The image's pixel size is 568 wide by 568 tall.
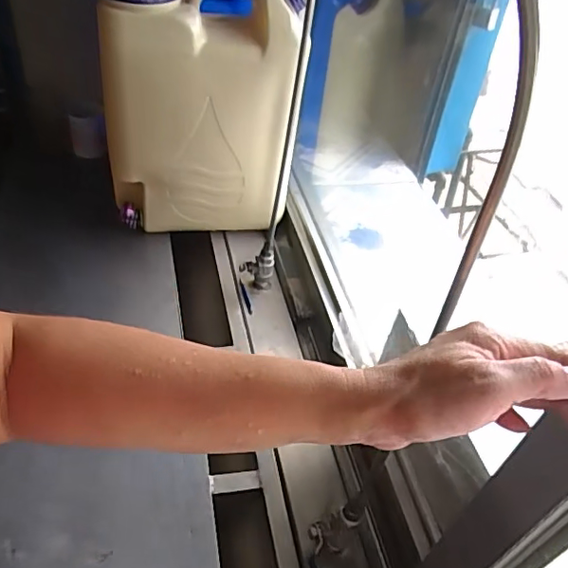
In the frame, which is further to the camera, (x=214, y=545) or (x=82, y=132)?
(x=82, y=132)

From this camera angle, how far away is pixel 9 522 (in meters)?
0.606

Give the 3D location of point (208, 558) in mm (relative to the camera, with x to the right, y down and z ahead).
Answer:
(-88, 318, 601)

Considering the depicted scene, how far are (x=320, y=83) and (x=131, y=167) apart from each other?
0.638m

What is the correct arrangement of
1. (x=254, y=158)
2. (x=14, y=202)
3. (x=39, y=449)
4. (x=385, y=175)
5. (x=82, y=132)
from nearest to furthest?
(x=39, y=449), (x=254, y=158), (x=82, y=132), (x=385, y=175), (x=14, y=202)

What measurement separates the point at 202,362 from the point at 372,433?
0.099 meters

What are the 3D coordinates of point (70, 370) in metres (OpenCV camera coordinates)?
(-0.118, 0.048, 0.285)

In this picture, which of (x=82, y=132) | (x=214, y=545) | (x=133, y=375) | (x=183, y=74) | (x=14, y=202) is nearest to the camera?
(x=133, y=375)

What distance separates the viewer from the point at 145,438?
29.7 centimetres

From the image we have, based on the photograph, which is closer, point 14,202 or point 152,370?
point 152,370

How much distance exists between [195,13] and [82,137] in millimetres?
515

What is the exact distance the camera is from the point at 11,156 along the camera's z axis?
1458 millimetres

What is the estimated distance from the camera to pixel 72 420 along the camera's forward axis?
0.946ft

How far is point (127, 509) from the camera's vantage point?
633 mm

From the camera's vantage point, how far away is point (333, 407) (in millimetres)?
280

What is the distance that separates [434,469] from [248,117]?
0.604 m

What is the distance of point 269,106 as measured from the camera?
87.3 cm

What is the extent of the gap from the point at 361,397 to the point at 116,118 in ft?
2.512

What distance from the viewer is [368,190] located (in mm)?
1322

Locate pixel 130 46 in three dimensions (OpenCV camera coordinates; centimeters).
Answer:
(-23.0, -35.1, 79.4)

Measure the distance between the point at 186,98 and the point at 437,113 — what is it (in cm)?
68.8

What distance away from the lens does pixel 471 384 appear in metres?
0.264

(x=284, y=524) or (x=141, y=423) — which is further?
(x=284, y=524)
